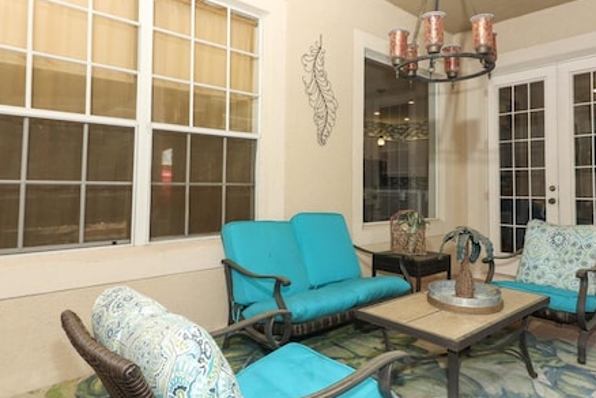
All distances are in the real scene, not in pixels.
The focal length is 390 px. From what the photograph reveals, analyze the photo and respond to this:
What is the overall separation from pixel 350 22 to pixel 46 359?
3.67m

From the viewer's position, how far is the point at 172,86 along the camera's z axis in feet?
10.1

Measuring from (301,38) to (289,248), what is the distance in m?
1.91

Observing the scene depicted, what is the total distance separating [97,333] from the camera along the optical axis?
4.43 ft

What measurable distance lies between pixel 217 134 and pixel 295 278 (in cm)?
132

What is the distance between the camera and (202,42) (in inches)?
125

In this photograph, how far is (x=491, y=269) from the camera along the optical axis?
10.00ft

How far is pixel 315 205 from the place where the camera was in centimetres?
377

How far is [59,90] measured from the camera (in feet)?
8.73

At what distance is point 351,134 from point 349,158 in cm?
26

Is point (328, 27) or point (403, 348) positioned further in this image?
point (328, 27)

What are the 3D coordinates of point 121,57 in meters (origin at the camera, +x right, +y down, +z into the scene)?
(-1.19, -0.98, 2.85)

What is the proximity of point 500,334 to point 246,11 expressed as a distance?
11.2 feet

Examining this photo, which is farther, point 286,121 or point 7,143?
point 286,121

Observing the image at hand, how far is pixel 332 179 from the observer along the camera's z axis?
3.88 m

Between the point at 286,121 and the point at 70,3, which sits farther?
the point at 286,121

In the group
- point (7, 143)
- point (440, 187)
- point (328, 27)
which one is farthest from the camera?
point (440, 187)

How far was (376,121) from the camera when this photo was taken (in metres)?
4.39

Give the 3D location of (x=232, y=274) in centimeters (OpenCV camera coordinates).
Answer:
(-45, 53, 294)

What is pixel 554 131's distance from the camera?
13.7 ft

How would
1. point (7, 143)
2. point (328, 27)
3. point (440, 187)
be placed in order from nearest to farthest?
point (7, 143) → point (328, 27) → point (440, 187)

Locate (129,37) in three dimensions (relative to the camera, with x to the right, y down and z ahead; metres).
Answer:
(-1.15, -1.14, 2.88)

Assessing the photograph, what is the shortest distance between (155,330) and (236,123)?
8.20ft
